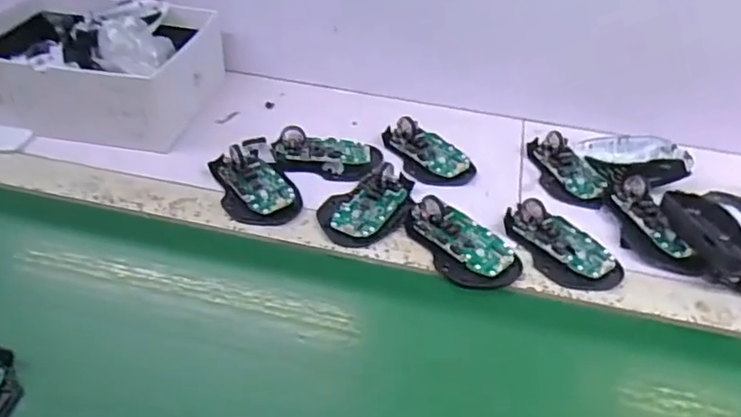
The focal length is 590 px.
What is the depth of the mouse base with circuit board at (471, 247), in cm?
53.0
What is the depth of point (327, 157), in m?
0.612
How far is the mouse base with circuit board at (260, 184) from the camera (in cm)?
57.5
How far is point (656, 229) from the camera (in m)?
0.537
